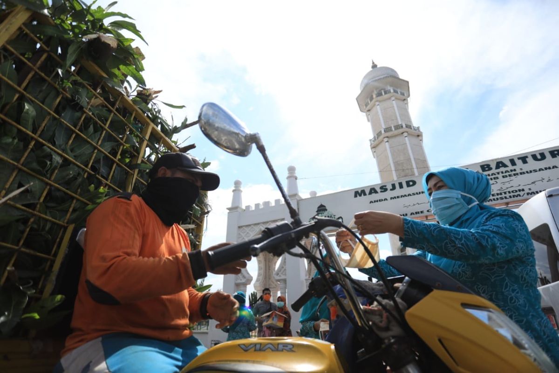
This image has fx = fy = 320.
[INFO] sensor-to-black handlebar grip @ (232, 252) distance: 706 millimetres
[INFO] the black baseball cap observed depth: 1161 millimetres
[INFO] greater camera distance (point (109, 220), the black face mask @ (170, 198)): the black face mask @ (170, 198)
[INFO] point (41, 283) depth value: 1084 millimetres
